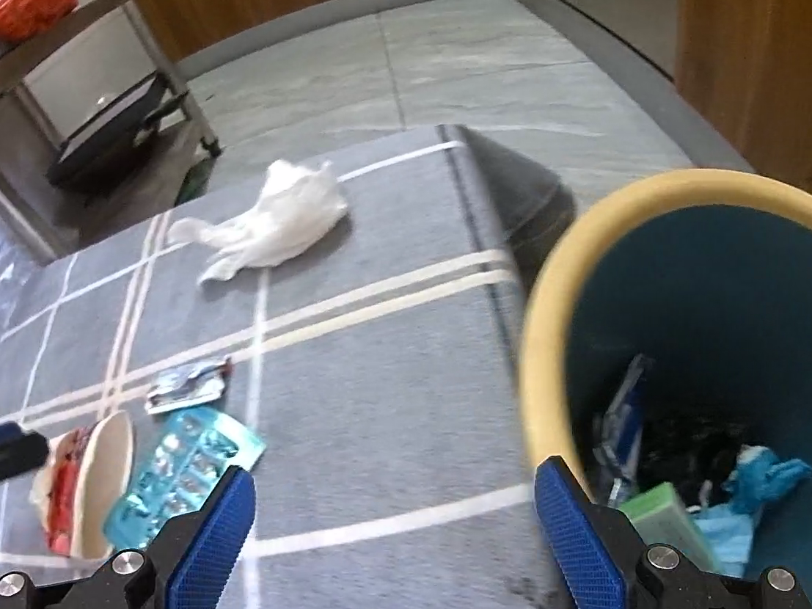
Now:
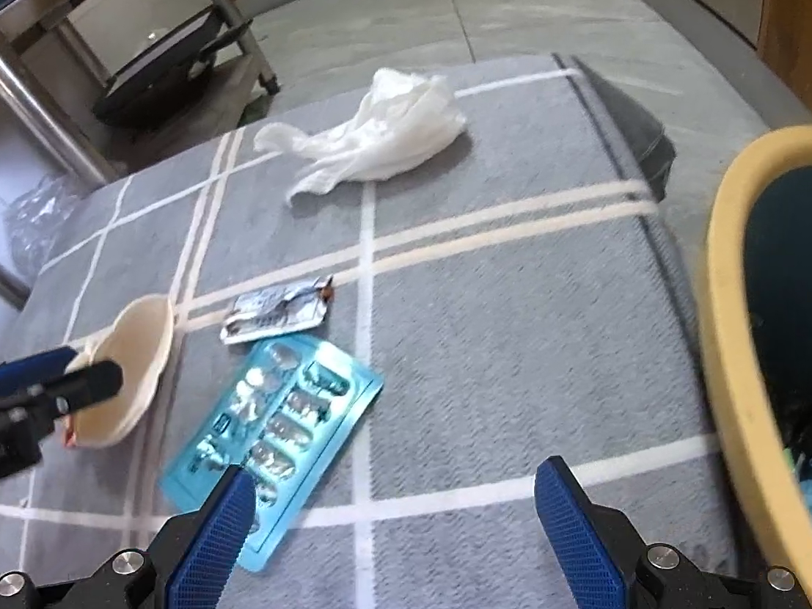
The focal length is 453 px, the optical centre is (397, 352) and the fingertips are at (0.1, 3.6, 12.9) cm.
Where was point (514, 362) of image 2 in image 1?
[367, 426]
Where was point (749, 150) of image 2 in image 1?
[595, 209]
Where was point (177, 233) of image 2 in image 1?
[113, 312]
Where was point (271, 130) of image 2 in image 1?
[183, 224]
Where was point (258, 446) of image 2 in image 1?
[173, 498]
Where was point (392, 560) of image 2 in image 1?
[272, 588]
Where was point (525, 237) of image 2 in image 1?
[387, 313]
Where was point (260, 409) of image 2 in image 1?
[174, 468]
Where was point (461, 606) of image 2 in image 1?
out of view
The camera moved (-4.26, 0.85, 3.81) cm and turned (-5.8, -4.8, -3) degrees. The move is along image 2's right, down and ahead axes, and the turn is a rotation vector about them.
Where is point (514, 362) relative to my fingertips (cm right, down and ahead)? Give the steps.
In image 1: (367, 426)
Lens distortion: small
With the camera's turn undone = (367, 426) rotated by (5.8, 4.8, 3) degrees = (403, 379)
Parallax in x = 403 - 514 = -111 px
Pixels from centre = 403 - 397 = 6 px
Depth = (focal length * move right - pixels from centre * move ahead) / parallax = (453 * (-4.26) - 6 * 3.81) / (-111) = (-1929.78 - 22.86) / (-111) = -1952.64 / (-111) = 17.6 cm
Right of the camera ~ 4.7 cm
Down from the camera ~ 0.4 cm
From the fingertips = (right, down, depth) - fingertips = (4.7, 0.4, 17.6) - (0.1, 3.6, 12.9) = (4.6, -3.2, 4.7) cm
Is that point where the fingertips would close? no
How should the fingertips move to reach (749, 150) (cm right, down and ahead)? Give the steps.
In image 1: (595, 209)
Lens distortion: too large to triangulate
Depth by eye ~ 14.1 cm
Right of the camera ~ 15.8 cm
Down from the camera ~ -9.1 cm
From the fingertips = (right, down, depth) - fingertips = (15.8, -9.1, 14.1) - (0.1, 3.6, 12.9) = (15.7, -12.7, 1.2) cm
Is that point where the fingertips would close? no
